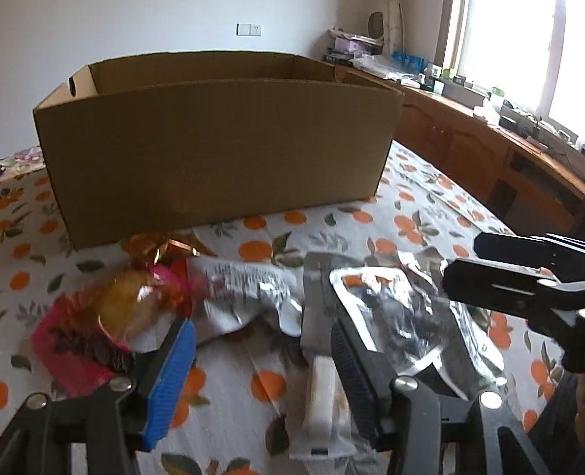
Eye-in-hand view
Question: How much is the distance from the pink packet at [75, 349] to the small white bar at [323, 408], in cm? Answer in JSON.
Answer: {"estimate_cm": 14.5}

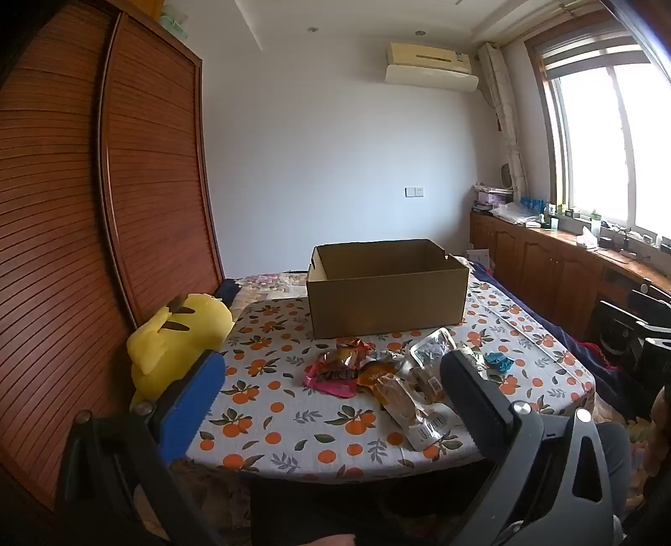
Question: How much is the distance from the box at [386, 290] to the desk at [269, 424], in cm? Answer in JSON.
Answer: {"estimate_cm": 29.2}

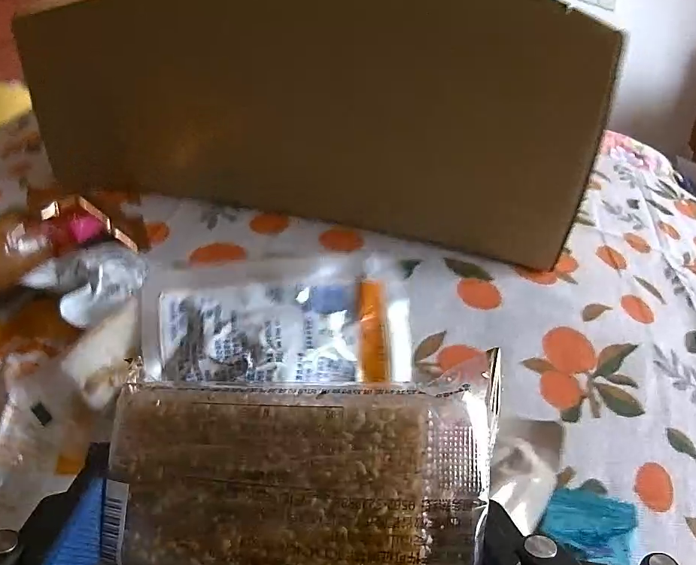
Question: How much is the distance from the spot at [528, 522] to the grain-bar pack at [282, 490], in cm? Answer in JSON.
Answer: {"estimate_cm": 7.8}

